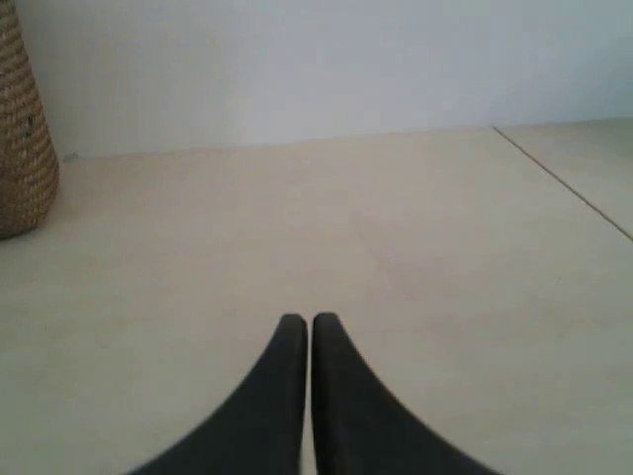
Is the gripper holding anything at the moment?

No, the dark gripper fingers aren't holding anything.

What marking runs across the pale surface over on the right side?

A thin, dark straight line

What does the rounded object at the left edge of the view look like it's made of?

Woven wicker or similar fibre

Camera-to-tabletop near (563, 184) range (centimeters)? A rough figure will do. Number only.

56

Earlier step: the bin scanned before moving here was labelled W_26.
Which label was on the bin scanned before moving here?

W_26

